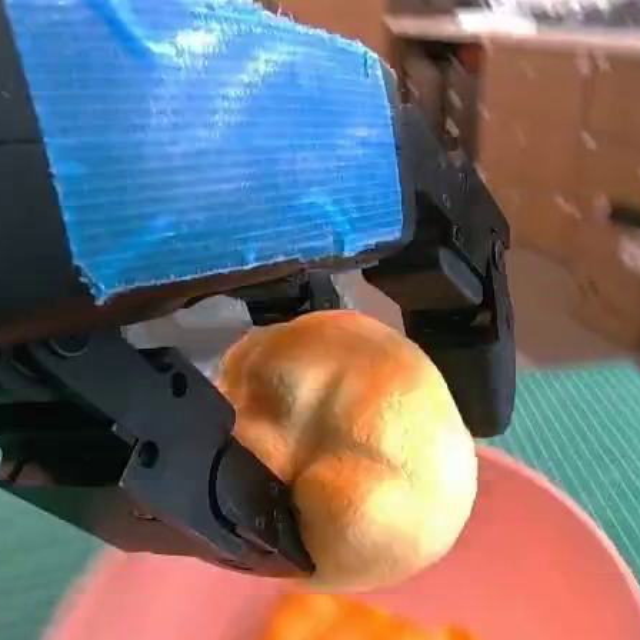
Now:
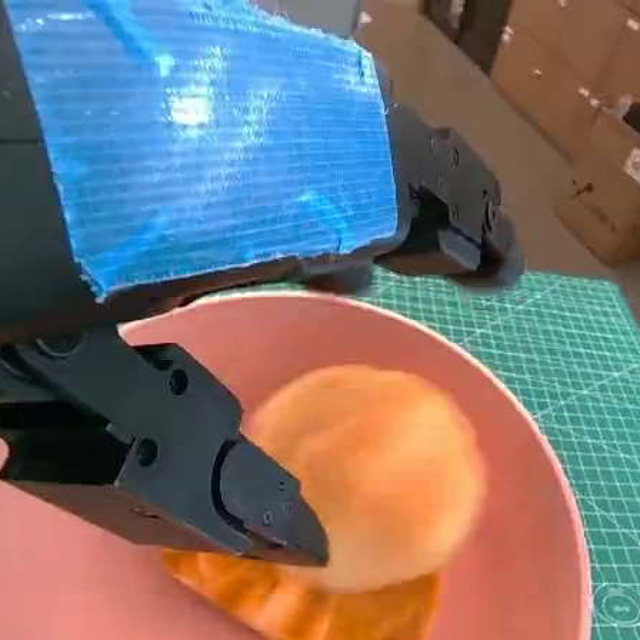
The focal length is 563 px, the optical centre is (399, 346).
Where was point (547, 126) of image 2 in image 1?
[540, 243]
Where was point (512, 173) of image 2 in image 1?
[518, 292]
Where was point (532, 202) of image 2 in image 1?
[544, 313]
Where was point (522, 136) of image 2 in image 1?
[519, 257]
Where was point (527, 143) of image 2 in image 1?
[526, 262]
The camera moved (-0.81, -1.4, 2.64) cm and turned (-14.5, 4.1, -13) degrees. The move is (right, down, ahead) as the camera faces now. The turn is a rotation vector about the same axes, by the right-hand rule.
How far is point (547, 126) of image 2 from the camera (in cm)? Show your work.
Match in image 1: (540, 243)
Lens distortion: small
With the camera's turn undone = (540, 243) rotated by (14.5, -4.1, 13) degrees = (544, 123)
Parallax in x = 544 − 547 = -3 px, too small to triangulate
Depth by eye ≈ 218.6 cm
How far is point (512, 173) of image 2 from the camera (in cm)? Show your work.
Match in image 1: (518, 292)
Lens distortion: small
With the camera's turn undone = (518, 292) rotated by (14.5, -4.1, 13) degrees = (508, 170)
Parallax in x = 508 − 512 = -4 px, too small to triangulate
Depth by eye ≈ 200.7 cm
